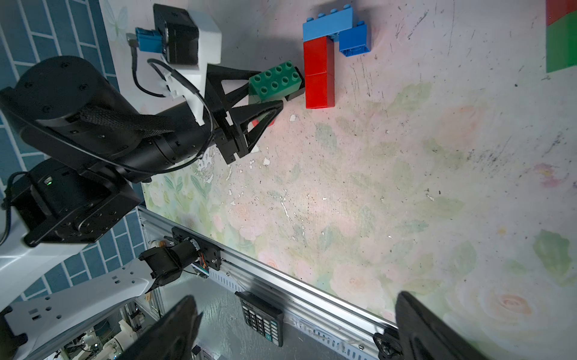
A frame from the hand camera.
The true length of the green brick near (x=277, y=81), not its pixel size, is 7.2 centimetres.
